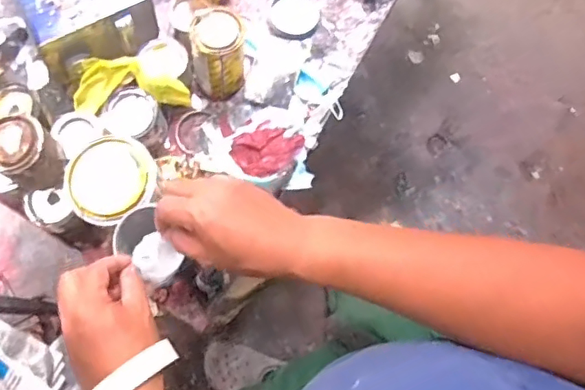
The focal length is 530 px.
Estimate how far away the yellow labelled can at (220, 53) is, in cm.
73.5
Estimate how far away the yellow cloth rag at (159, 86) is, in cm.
73.7
